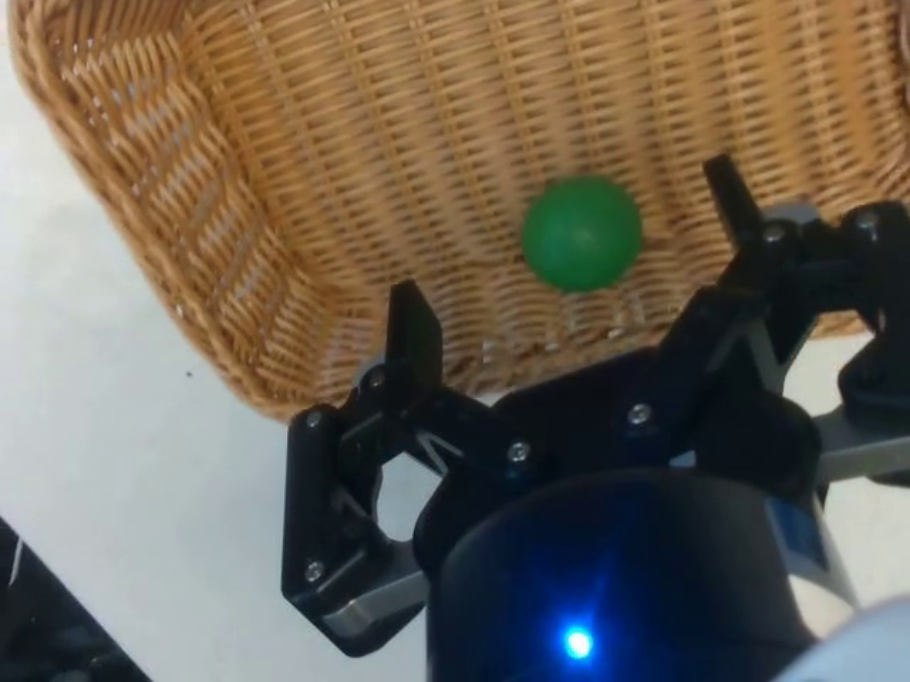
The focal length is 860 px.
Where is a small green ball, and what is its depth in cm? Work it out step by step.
Pixel: (583, 237)
Edge pixels: (522, 233), (641, 233)
Apparent size = 641 - 522 = 119 px
Actual size ≈ 4.3 cm
Depth = focal length * actual size / apparent size = 860 * 4.3 / 119 = 31.1 cm
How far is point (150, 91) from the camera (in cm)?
30.5
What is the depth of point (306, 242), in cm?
35.3
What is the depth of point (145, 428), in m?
0.447
